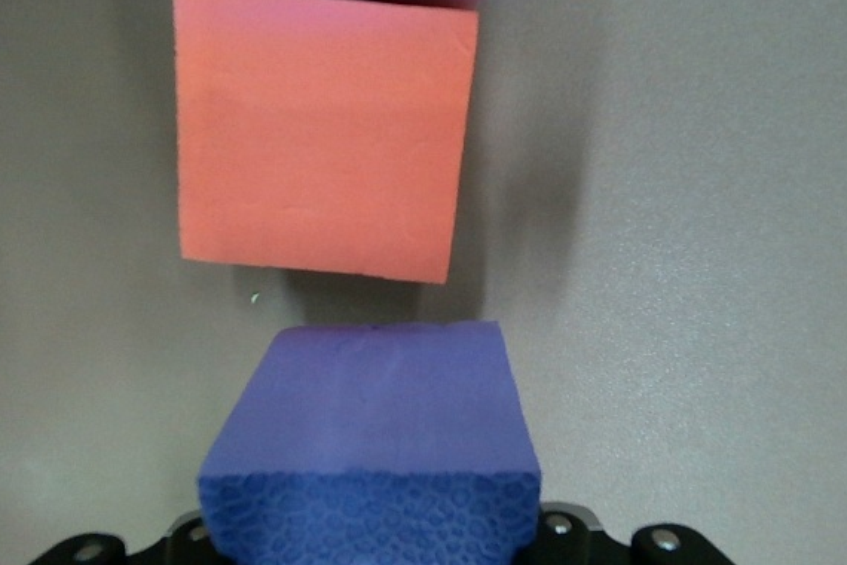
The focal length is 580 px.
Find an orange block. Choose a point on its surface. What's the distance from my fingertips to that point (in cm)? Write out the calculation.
Where the fingertips would meet: pixel (393, 467), depth: about 16.4 cm
Orange block: pixel (324, 106), depth: about 12.5 cm
Ahead = object depth - fingertip depth = 12.5 - 16.4 = -3.9 cm
Right of the fingertips: about -1.2 cm
Down from the fingertips: about -9.3 cm
Straight-line distance = sqrt(ahead^2 + right^2 + down^2) = sqrt((-3.9)^2 + (-1.2)^2 + (-9.3)^2) = 10.2 cm
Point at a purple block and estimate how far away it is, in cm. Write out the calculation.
Location: (370, 475)
Edge pixels: (202, 467), (538, 467)
Size in pixels = 538 - 202 = 336 px
Physical size: about 5.8 cm
Distance from the camera = focal length * physical size / size in pixels = 580 * 5.8 / 336 = 10.0 cm
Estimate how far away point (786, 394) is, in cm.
18.8
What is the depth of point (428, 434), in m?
0.106
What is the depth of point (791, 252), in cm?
17.5
